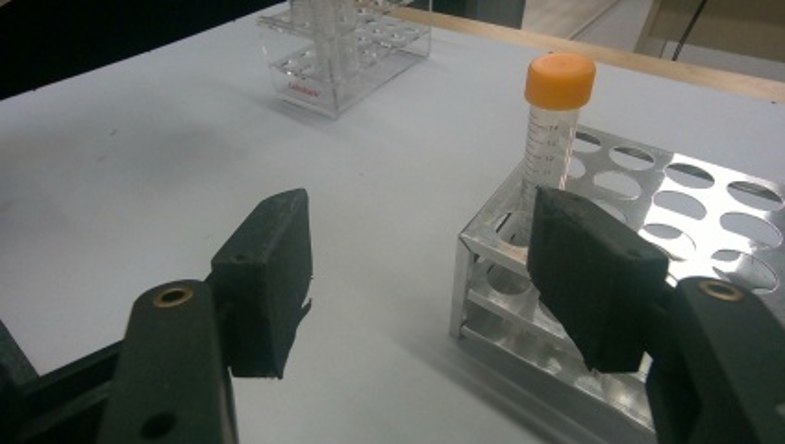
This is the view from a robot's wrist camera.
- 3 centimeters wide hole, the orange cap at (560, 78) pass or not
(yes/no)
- Yes
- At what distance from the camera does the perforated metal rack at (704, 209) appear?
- Approximately 15.8 centimeters
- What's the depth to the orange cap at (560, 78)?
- Approximately 12.5 centimeters
